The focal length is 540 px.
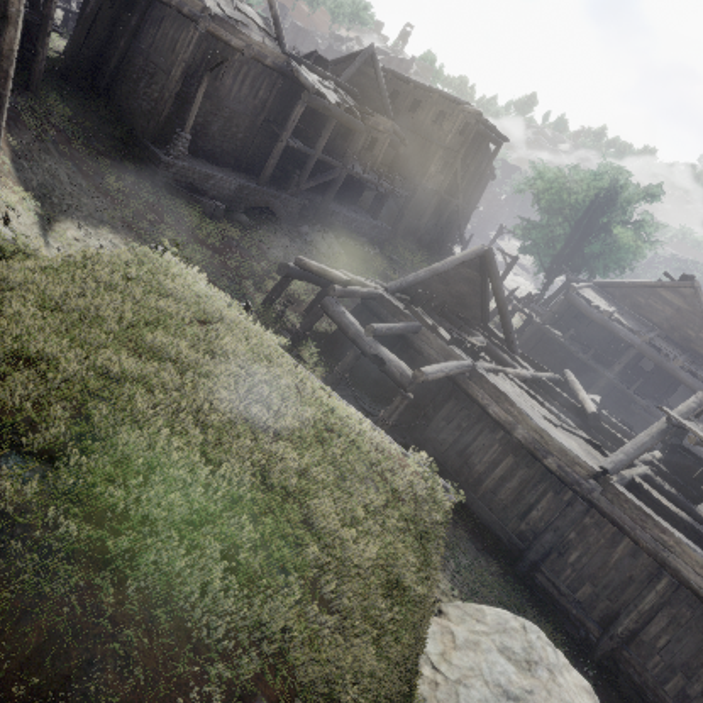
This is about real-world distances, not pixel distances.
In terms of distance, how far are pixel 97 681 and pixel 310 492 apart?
337 cm

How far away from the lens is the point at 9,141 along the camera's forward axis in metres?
15.5

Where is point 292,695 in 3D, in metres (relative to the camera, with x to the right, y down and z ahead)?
(-0.68, 3.72, 6.14)

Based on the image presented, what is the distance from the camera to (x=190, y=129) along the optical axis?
2404 cm

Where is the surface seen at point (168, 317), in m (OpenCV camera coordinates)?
(-3.13, -0.60, 8.94)

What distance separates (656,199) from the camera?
42360 mm

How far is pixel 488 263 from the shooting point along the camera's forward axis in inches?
894

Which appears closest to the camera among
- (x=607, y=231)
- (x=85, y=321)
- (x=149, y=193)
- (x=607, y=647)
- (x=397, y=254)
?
(x=85, y=321)

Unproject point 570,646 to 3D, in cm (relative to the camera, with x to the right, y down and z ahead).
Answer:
(529, 718, 1437)

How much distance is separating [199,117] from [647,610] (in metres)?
24.2

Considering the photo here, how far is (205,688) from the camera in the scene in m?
5.50

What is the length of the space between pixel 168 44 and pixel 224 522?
75.7ft

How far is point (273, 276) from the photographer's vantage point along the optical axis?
2288cm

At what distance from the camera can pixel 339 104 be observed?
26.1 m

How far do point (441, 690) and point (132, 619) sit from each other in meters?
6.57

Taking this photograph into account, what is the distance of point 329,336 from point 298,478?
13.2 meters

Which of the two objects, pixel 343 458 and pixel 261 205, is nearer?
pixel 343 458

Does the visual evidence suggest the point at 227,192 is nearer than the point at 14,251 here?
No

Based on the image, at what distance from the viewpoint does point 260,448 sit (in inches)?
313

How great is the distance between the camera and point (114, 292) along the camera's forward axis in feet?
29.4

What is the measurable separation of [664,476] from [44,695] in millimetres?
20062

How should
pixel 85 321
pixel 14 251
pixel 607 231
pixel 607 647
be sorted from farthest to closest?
pixel 607 231 → pixel 607 647 → pixel 14 251 → pixel 85 321

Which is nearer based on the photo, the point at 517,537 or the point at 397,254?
the point at 517,537
